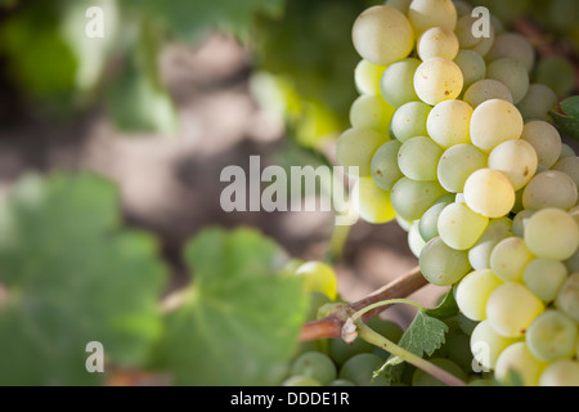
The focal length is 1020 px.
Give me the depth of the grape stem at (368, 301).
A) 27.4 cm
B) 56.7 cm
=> A
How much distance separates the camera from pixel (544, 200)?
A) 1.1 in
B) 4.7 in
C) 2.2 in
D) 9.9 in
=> D
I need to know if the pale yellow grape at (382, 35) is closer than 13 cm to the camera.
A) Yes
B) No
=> B
